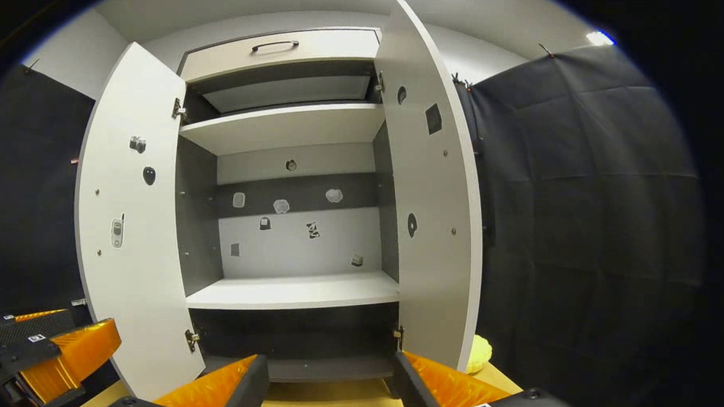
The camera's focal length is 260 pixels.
white shoe cabinet position in the image ... (293, 129)
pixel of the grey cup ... Grey cup not found
